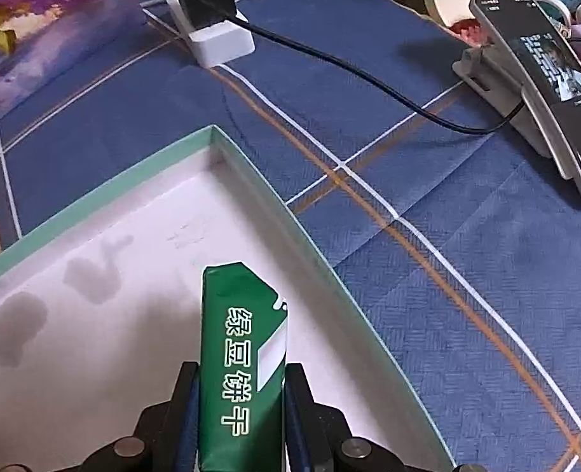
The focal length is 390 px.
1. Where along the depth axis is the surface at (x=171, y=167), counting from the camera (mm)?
226 mm
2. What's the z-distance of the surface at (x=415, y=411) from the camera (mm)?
145 mm
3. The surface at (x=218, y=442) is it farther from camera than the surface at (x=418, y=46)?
no
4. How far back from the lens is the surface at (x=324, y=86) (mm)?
274 mm
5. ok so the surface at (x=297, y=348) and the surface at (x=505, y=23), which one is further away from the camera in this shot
the surface at (x=505, y=23)
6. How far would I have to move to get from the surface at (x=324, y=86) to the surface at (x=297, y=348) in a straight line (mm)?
189 mm
